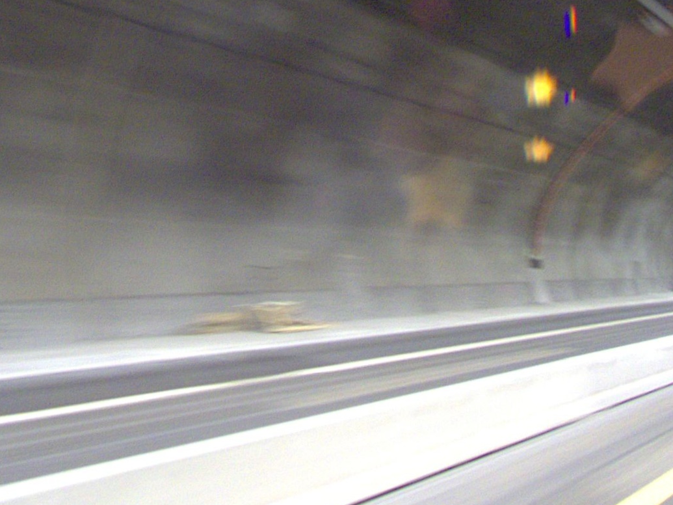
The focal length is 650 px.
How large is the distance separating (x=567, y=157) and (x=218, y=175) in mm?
14096

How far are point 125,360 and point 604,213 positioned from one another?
74.6 feet

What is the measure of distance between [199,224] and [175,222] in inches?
23.1

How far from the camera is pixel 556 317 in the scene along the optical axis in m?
18.0

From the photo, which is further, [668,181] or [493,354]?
[668,181]

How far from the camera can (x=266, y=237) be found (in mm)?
13581

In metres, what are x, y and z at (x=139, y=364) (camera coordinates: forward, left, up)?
(8.82, 2.78, -1.52)

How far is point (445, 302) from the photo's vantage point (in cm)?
1855

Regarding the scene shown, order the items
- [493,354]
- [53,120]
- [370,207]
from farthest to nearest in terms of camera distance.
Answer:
1. [370,207]
2. [493,354]
3. [53,120]

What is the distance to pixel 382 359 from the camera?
9926 millimetres

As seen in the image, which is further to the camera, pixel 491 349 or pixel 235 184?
pixel 235 184

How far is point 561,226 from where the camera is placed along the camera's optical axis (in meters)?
24.6

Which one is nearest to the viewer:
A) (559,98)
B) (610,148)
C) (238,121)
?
(238,121)

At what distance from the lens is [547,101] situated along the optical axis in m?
19.0

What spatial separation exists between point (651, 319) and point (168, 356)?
1339 cm

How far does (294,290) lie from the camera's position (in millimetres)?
14127

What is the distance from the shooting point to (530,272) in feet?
74.6

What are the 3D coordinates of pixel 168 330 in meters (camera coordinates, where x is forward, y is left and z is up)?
(11.34, 3.04, -1.37)

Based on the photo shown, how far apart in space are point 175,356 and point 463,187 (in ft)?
38.1

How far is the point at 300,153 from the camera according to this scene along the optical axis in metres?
13.8

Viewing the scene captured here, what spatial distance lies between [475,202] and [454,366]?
1094 cm

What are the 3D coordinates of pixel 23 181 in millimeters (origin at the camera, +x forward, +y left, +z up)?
(9453, 4874, 1077)

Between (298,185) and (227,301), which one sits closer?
(227,301)
